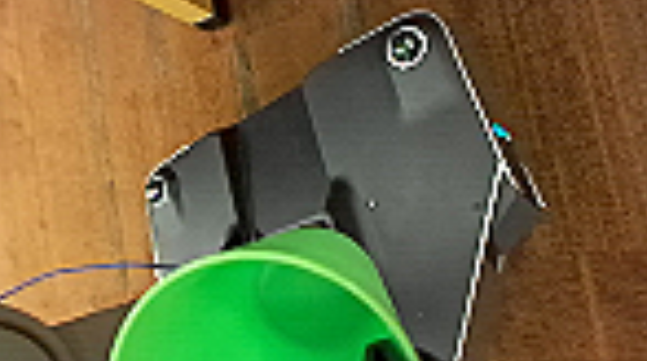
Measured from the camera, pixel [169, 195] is 30 in away.
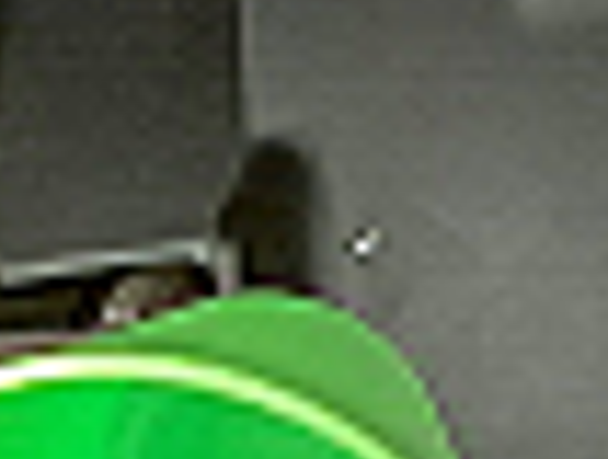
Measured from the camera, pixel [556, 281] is 16 in away.
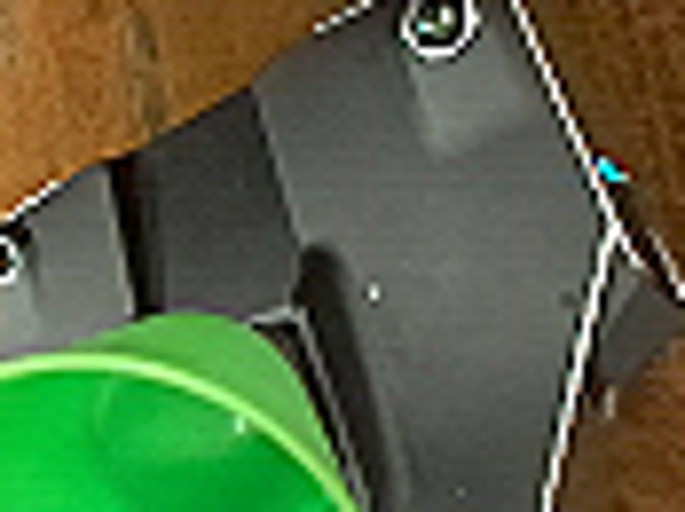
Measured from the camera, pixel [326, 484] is 5 in away.
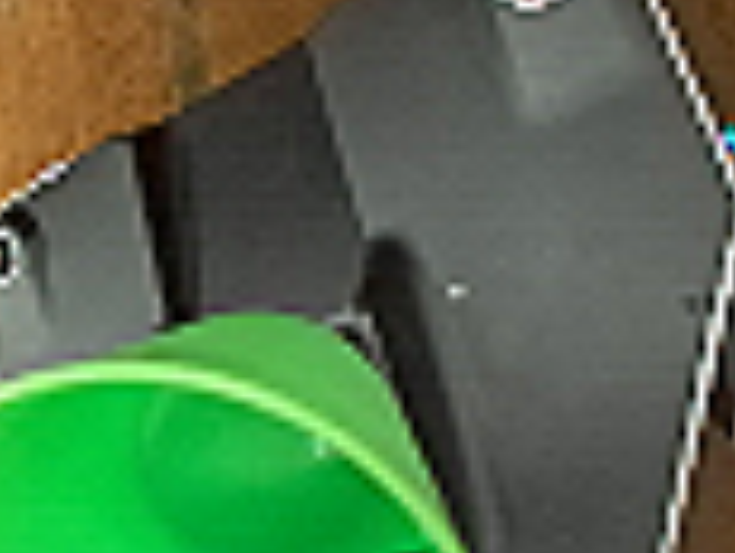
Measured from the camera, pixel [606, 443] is 20 in away.
